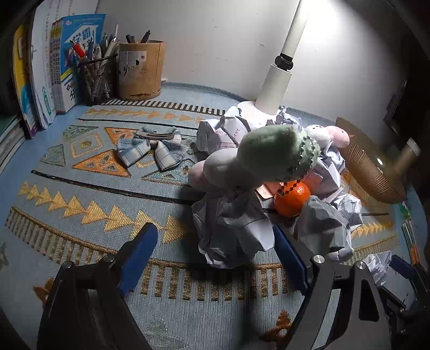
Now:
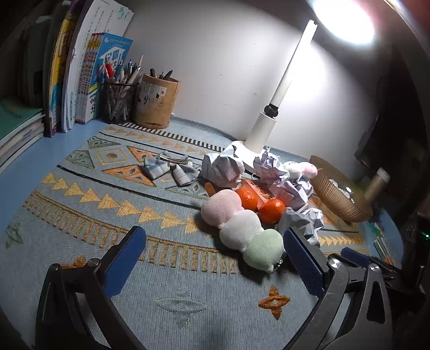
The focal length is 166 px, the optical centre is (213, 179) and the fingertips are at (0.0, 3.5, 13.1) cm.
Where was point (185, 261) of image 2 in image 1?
[160, 284]
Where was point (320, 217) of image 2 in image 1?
[358, 210]
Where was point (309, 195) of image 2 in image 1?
[340, 171]
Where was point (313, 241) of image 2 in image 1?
[344, 251]
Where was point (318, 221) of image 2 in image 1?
[355, 217]
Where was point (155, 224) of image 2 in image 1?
[124, 232]
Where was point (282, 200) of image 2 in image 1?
[306, 183]
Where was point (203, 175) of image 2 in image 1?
[202, 146]
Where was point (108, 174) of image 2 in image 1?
[78, 170]
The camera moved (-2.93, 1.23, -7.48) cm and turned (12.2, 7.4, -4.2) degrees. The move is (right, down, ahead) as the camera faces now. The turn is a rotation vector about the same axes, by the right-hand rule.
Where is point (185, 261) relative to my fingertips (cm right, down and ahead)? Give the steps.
Match in image 1: (160, 284)
Lens distortion: too large to triangulate
Estimated depth: about 15.2 cm
Right of the camera: about -2.8 cm
Down from the camera: about 8.2 cm
From the fingertips = (right, down, depth) - fingertips = (-2.8, 8.2, 15.2) - (0.0, 3.5, 13.1) = (-2.8, 4.7, 2.1) cm
Would the fingertips close on that exact spot? no
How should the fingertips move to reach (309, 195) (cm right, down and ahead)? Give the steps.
Match in image 1: (340, 171)
Lens distortion: too large to triangulate
Estimated depth: about 28.3 cm
Right of the camera: about 18.7 cm
Down from the camera: about 2.9 cm
From the fingertips = (right, down, depth) - fingertips = (18.7, 2.9, 28.3) - (0.0, 3.5, 13.1) = (18.7, -0.6, 15.2) cm
Would the fingertips close on that exact spot? no
